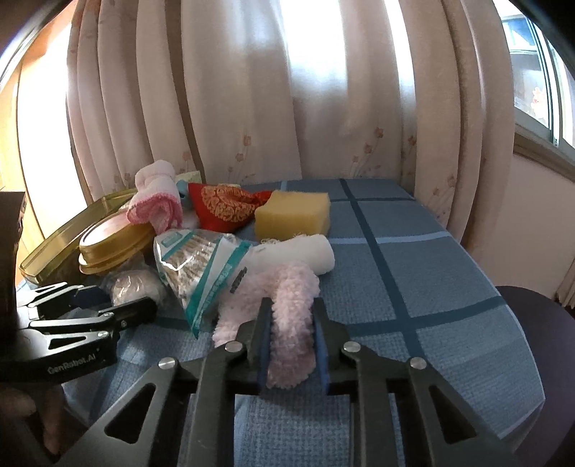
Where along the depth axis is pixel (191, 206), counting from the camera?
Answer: 25.0cm
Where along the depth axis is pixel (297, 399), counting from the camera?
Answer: 9.4cm
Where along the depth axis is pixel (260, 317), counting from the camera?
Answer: 9.8cm
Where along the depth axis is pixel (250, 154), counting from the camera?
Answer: 37.6cm
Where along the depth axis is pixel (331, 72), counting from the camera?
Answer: 27.7cm
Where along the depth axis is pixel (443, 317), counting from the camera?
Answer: 12.3cm
